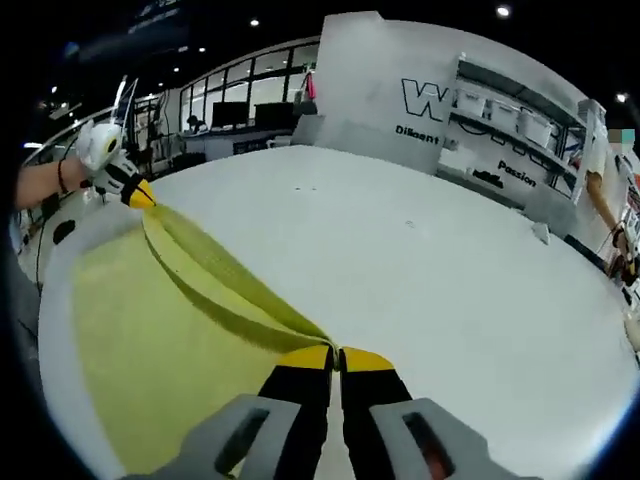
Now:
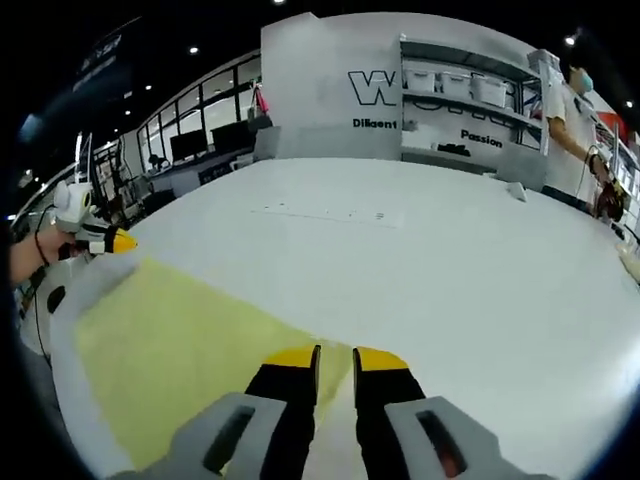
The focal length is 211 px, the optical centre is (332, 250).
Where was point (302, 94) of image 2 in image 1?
[352, 90]
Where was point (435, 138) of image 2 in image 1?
[472, 162]
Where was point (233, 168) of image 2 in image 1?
[269, 146]
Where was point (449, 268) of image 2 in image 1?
[461, 290]
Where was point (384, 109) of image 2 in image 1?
[429, 123]
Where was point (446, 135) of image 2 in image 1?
[484, 162]
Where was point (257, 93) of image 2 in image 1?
[308, 79]
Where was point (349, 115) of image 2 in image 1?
[394, 121]
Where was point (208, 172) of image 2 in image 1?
[243, 145]
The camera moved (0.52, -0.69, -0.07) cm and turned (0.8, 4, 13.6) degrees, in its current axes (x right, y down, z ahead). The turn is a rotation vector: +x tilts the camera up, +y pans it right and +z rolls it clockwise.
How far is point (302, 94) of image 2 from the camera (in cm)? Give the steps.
In image 1: (352, 90)
Lens distortion: too large to triangulate
Estimated depth ≈ 204.9 cm
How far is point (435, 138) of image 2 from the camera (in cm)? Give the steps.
In image 1: (472, 162)
Lens distortion: too large to triangulate
Estimated depth ≈ 171.0 cm
